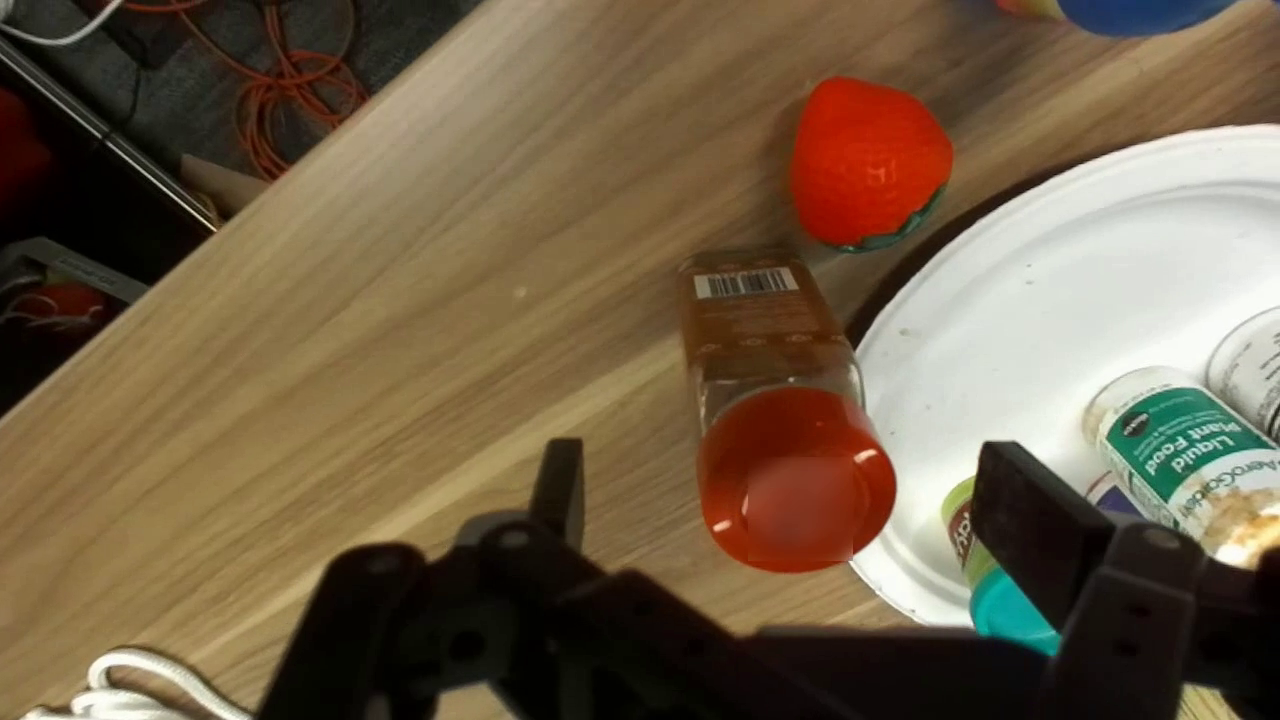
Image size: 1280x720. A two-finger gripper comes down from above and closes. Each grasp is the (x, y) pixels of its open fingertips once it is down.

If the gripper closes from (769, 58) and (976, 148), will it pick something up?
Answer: Yes

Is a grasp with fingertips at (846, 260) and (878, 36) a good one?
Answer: No

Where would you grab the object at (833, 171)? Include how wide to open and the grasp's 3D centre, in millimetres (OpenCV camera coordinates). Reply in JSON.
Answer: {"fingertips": [[725, 99], [992, 159]], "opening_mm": 83, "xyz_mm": [64, -69, 216]}

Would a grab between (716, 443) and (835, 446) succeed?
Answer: No

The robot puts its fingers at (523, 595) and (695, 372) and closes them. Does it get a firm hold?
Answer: No

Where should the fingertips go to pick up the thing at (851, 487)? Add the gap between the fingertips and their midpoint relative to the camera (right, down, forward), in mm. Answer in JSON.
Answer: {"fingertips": [[650, 428], [905, 423]], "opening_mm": 65, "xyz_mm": [34, 16, 187]}

